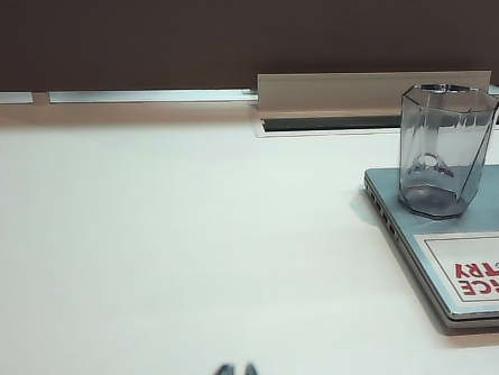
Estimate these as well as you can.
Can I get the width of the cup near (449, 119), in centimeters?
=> 7.2 centimetres wide.
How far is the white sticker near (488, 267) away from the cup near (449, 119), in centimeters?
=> Looks like 12.1 centimetres.
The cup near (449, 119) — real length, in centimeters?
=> around 12.0 centimetres
